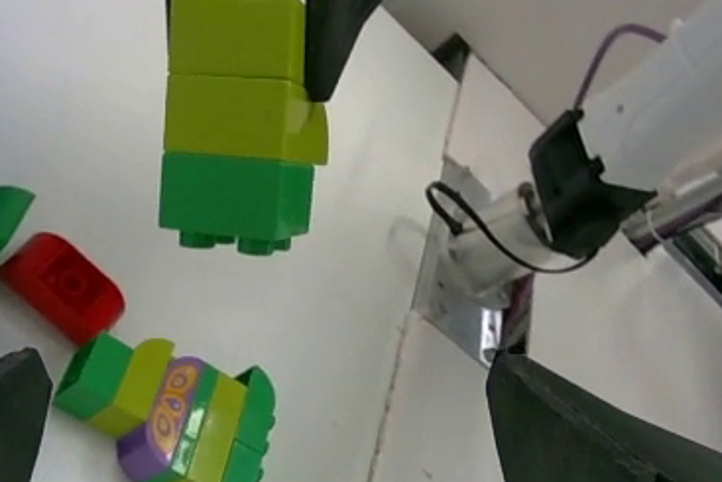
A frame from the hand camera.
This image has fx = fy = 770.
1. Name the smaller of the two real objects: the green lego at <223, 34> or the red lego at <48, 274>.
green lego
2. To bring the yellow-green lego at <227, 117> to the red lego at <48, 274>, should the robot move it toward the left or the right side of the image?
left
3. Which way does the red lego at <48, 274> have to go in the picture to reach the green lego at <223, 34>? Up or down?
up
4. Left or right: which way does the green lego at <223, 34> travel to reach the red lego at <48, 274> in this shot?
left
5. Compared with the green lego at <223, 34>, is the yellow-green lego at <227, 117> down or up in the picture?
down
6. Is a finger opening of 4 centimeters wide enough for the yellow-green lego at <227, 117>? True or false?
true
